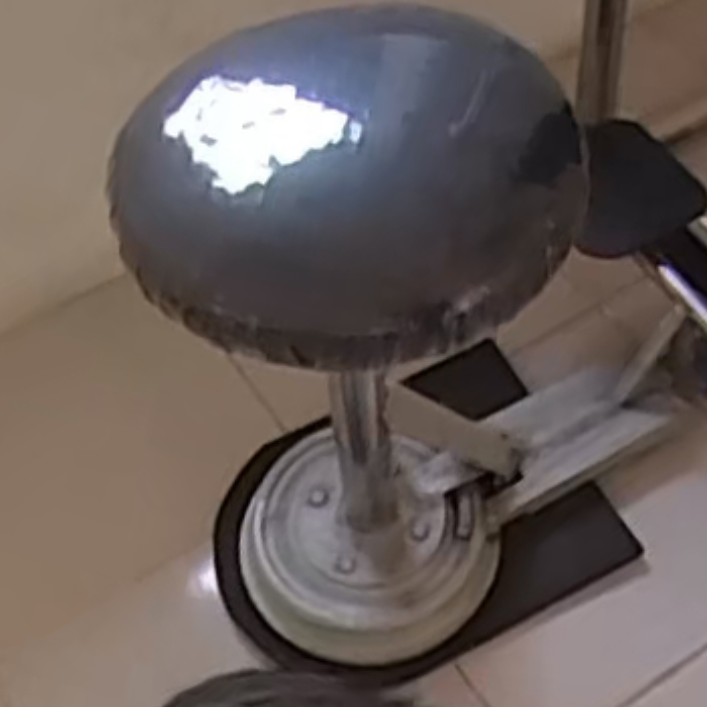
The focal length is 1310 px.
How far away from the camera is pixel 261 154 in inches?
42.89

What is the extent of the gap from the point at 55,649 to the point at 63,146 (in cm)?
65.7

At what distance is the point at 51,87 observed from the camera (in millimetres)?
1618

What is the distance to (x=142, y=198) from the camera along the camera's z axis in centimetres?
88.1

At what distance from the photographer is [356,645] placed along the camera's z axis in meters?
1.31

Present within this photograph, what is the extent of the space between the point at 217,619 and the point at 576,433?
41.4 centimetres

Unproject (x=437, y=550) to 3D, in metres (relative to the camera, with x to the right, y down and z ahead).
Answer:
(0.083, 0.194, 1.314)

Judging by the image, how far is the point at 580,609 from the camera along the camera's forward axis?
1339 mm

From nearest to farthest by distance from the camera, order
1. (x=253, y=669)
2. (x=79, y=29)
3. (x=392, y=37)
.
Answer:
(x=392, y=37), (x=253, y=669), (x=79, y=29)

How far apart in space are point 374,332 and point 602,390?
62.5 centimetres

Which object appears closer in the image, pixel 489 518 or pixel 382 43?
pixel 382 43

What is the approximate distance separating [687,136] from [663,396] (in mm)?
454

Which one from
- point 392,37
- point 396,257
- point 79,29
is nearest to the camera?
point 396,257

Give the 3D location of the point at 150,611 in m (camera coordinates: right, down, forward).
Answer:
(-0.205, 0.260, 1.376)

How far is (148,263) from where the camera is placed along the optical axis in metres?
0.88

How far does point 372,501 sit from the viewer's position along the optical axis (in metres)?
1.33

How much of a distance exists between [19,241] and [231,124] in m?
0.53

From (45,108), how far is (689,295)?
0.83 meters

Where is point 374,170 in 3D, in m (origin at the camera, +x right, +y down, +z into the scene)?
(0.015, -0.128, 0.917)

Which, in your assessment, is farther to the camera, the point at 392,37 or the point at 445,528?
the point at 445,528

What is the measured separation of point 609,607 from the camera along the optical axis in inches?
52.84

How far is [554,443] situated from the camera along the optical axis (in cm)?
137.2

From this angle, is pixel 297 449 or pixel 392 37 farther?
pixel 297 449
